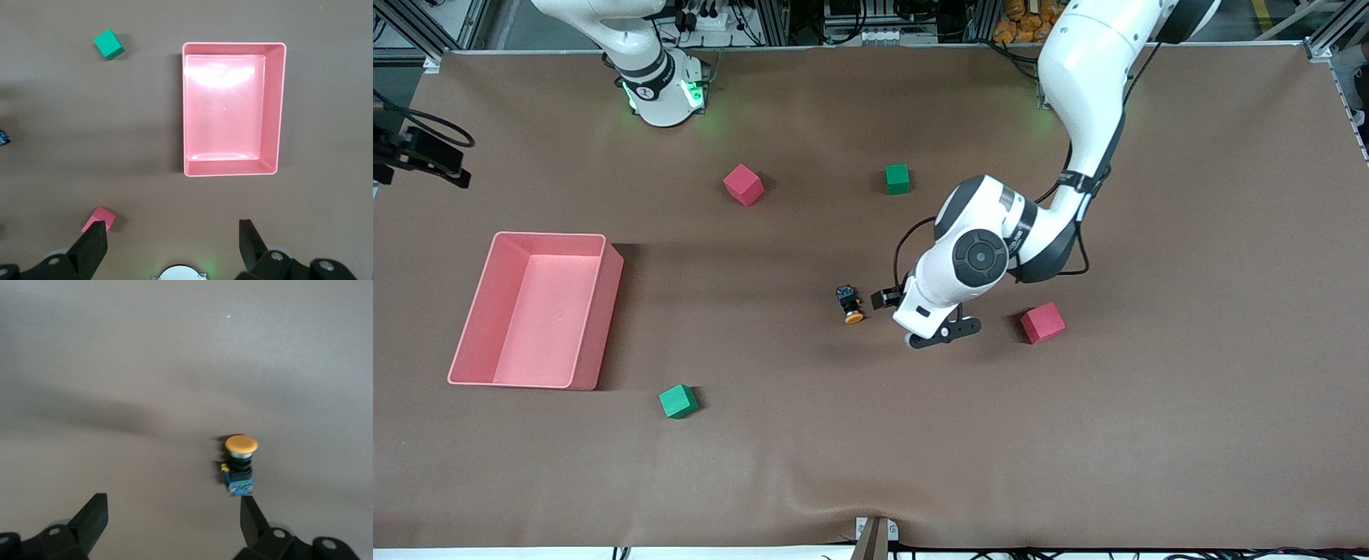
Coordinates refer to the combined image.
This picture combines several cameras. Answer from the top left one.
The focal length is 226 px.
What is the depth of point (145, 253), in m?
0.732
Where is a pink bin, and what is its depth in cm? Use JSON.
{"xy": [279, 105], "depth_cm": 55.4}
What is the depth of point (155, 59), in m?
0.603
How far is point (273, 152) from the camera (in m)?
0.594
